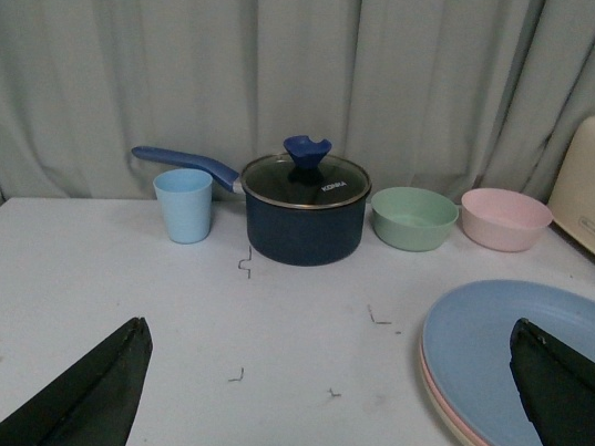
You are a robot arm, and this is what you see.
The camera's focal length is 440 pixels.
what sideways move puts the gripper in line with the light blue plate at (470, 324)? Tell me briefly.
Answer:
Roughly 18.7 centimetres right for the light blue plate.
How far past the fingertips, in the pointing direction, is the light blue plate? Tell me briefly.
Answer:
About 26.7 centimetres, forward only.
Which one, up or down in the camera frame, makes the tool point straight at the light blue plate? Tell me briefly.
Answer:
Down from the camera's view.
